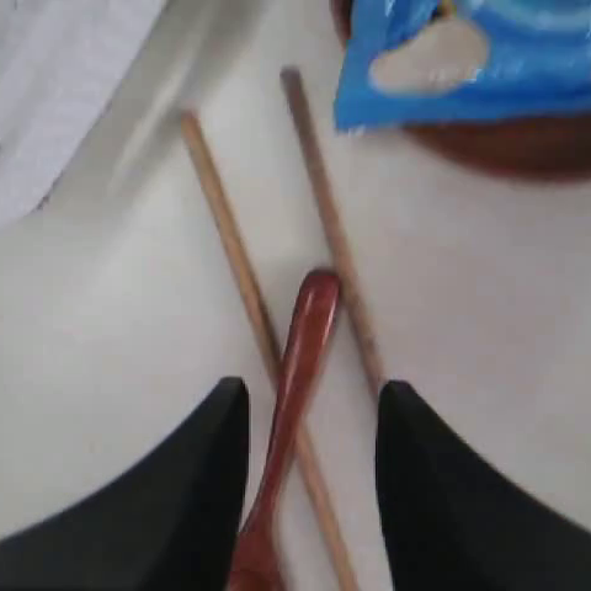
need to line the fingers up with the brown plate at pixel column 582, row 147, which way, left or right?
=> Right, no doubt.
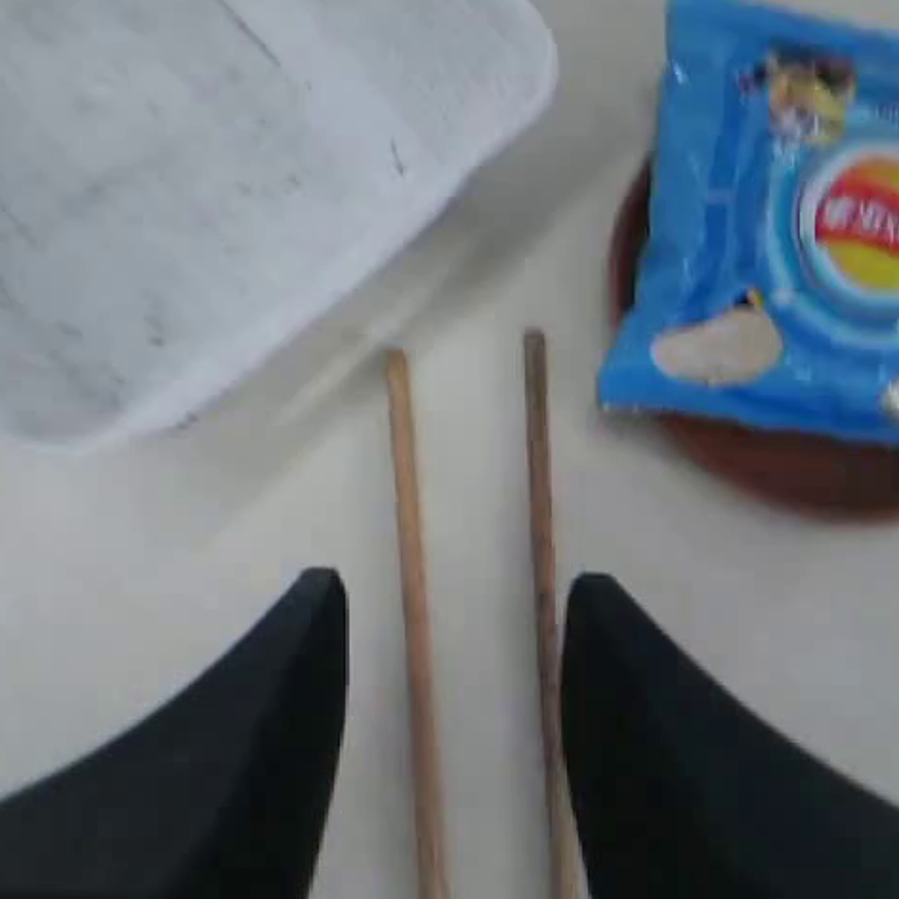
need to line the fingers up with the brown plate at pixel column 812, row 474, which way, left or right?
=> Right, no doubt.
